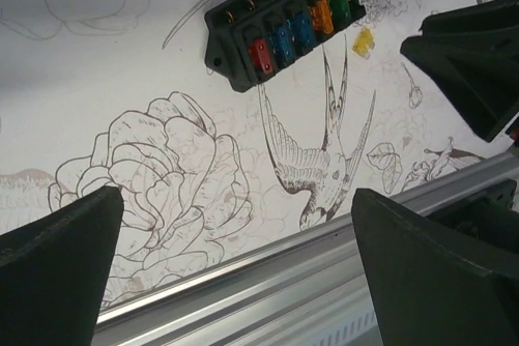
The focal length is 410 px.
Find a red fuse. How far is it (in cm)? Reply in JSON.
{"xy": [259, 54], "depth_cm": 21.6}
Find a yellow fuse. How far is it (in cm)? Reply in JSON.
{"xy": [363, 44], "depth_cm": 30.9}
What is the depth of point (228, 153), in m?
0.268
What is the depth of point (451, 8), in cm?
36.0
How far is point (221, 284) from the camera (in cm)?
30.4
